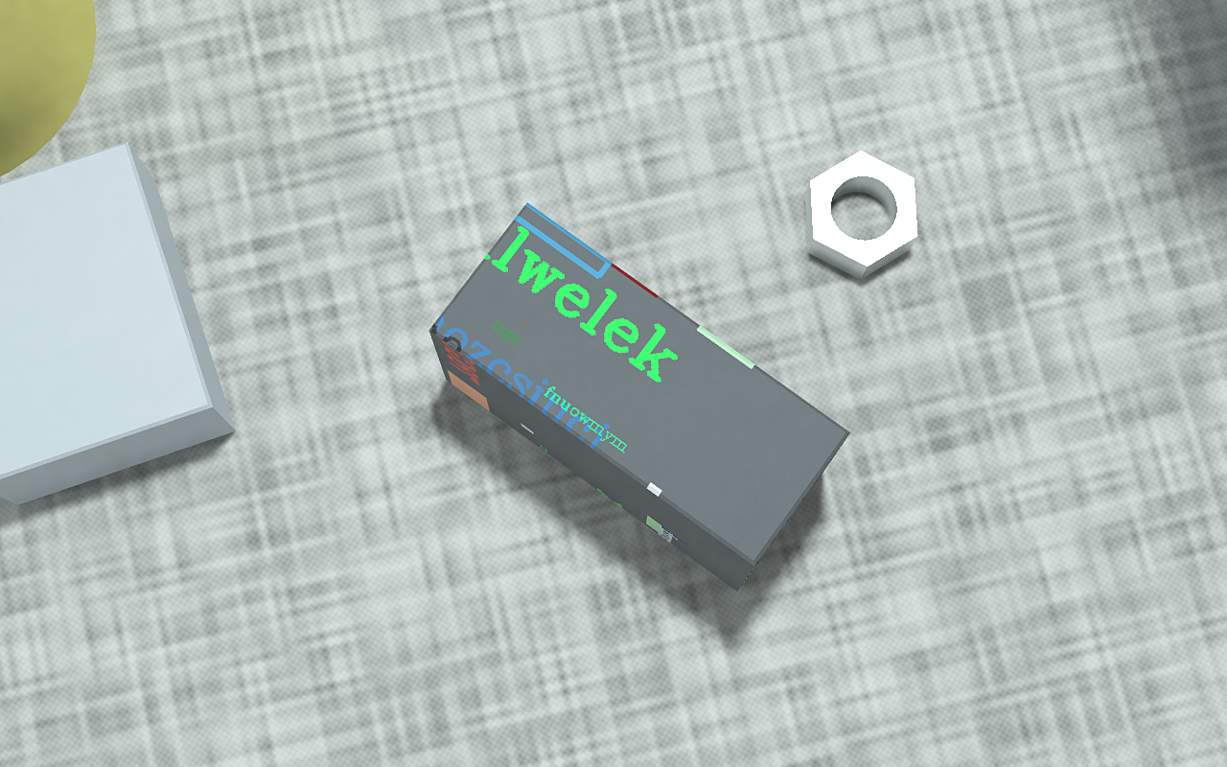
If I'm looking through this camera, how far away is the box seen at (634, 396)?
Options: 37.1 in | 18.5 in | 74.2 in | 148.6 in
18.5 in
What is the distance between the camera and pixel (882, 246)?
Options: 20.6 in | 10.6 in
20.6 in
Estimate depth: pixel (63, 424).
Options: 41.2 in | 19.4 in
19.4 in
